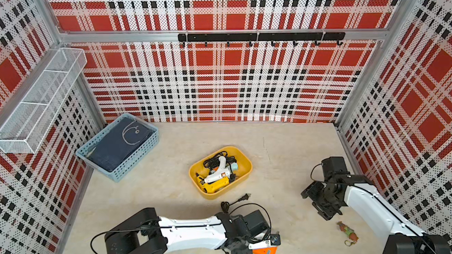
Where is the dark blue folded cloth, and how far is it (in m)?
(128, 133), 1.093 m
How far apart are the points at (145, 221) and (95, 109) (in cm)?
86.5
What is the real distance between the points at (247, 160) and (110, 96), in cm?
69.4
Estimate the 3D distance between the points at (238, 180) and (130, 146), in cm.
47.4
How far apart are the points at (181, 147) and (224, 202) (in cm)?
35.0
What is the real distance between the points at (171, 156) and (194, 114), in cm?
27.8
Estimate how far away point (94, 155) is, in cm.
106.8
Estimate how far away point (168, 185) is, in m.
1.03
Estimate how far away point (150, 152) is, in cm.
112.7
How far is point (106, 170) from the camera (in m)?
0.97
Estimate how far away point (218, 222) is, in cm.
60.2
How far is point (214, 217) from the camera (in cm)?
59.8
